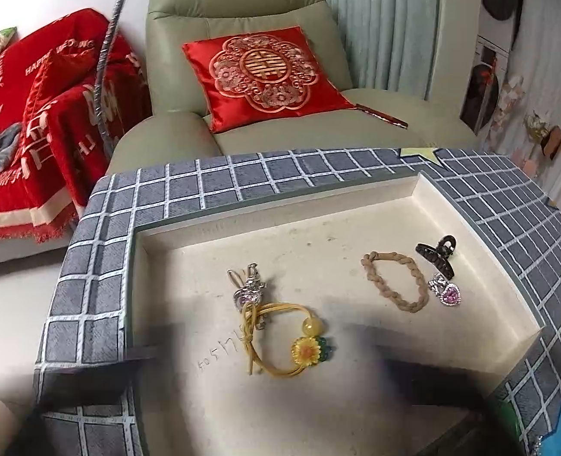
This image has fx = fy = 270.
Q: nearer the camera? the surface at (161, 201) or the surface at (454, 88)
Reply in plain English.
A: Looking at the surface at (161, 201) and the surface at (454, 88), what sits nearer the lens is the surface at (161, 201).
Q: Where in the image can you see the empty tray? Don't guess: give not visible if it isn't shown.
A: not visible
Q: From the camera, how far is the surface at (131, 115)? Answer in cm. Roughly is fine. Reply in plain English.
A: The surface at (131, 115) lies at roughly 92 cm from the camera.
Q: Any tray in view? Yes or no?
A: yes
